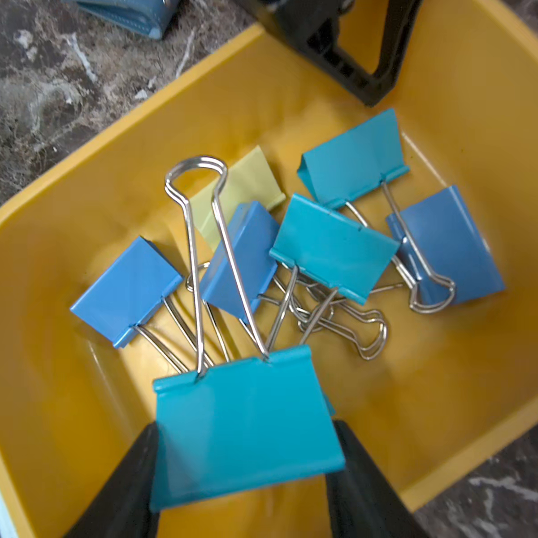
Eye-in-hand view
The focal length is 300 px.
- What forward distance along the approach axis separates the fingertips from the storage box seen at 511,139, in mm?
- about 80 millimetres
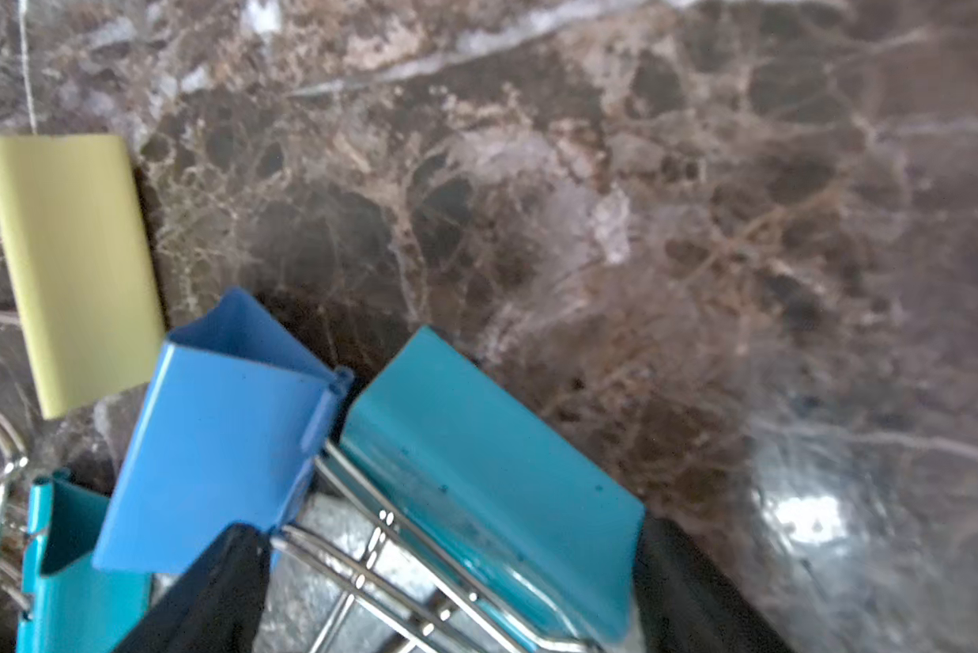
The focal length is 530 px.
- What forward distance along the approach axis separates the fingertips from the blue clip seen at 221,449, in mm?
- about 8 millimetres
